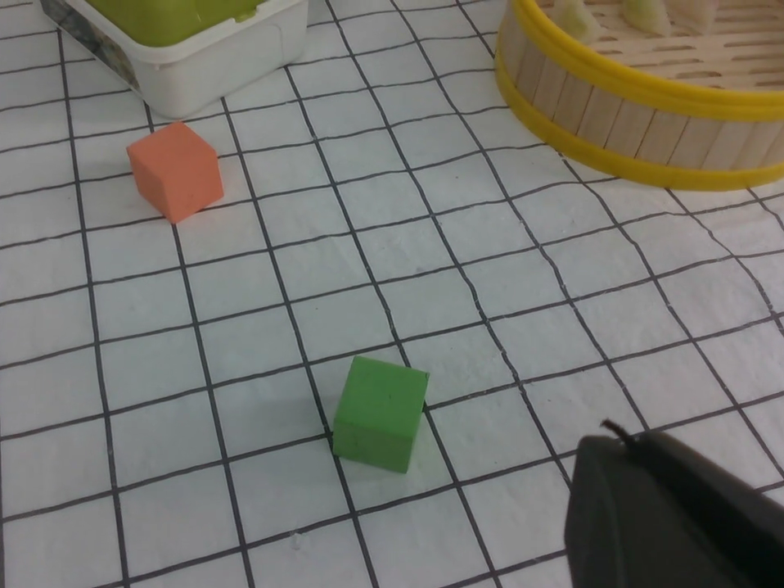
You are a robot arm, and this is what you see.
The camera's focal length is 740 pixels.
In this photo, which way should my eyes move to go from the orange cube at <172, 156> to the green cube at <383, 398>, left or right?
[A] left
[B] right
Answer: [B] right
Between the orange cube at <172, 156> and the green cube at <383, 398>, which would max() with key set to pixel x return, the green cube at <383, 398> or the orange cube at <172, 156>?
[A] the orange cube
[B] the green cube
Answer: [B] the green cube
